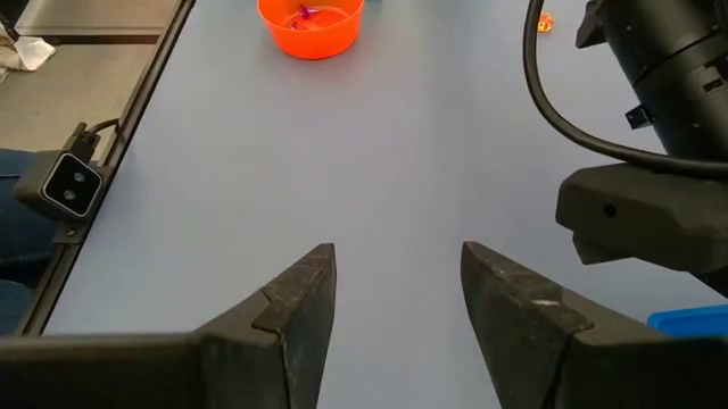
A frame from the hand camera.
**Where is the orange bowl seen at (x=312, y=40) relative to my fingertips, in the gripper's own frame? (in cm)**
left: 6.2 cm; up: 8.0 cm; forward: 32.6 cm

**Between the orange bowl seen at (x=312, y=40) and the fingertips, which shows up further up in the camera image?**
the orange bowl seen at (x=312, y=40)

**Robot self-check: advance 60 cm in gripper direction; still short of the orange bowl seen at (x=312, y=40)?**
no

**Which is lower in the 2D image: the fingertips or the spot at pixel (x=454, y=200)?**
the fingertips

